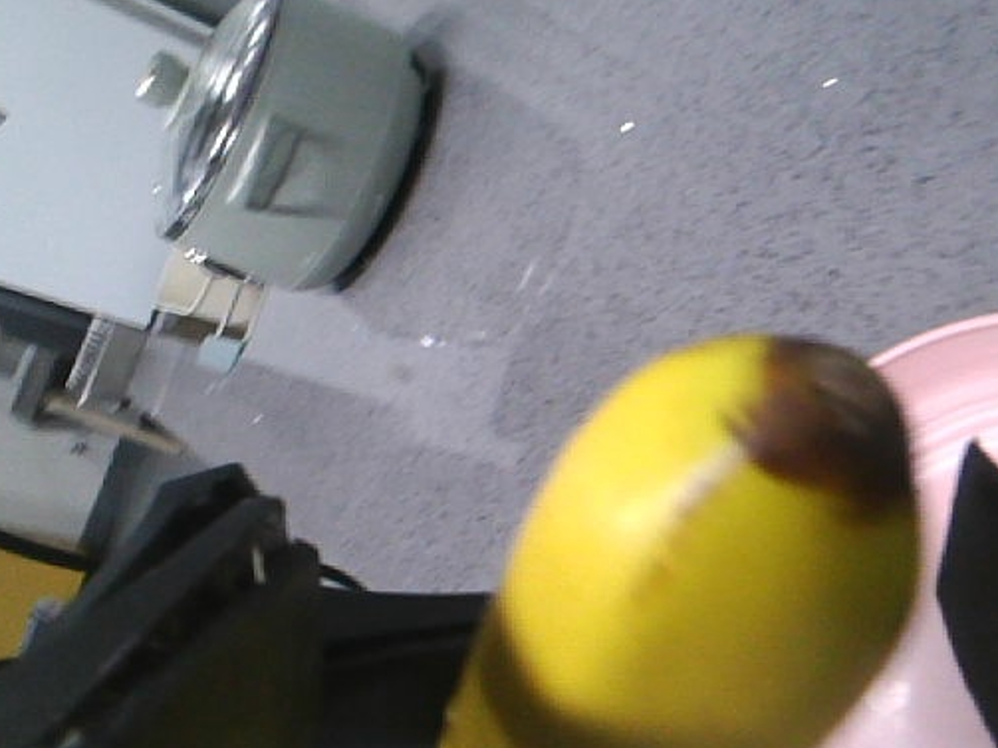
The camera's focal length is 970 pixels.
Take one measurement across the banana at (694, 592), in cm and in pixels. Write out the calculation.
Physical size ≈ 4.1 cm
Opposite edges: (523, 522), (878, 667)
Size in pixels = √((878 - 523)² + (667 - 522)²) = 383 px
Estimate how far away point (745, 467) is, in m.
0.090
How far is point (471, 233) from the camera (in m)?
0.650
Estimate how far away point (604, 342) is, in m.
0.465
